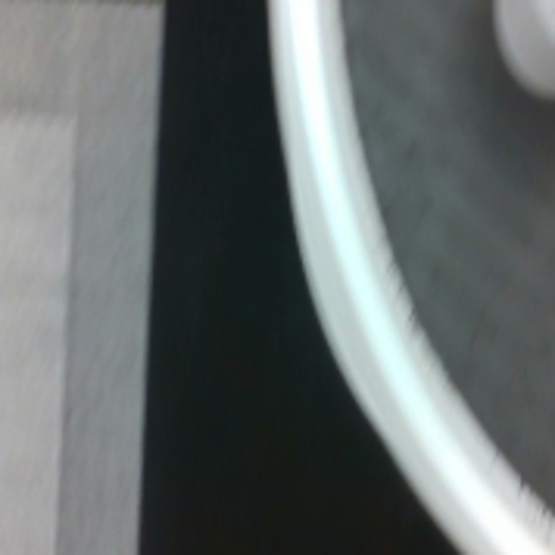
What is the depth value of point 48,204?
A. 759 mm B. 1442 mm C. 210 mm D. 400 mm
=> D
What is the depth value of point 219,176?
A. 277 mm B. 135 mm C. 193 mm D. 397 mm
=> D
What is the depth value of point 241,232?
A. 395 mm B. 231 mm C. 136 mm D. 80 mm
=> A
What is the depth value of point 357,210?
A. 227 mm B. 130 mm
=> A
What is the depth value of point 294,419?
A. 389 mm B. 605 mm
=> A
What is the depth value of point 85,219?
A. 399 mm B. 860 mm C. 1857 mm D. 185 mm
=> A
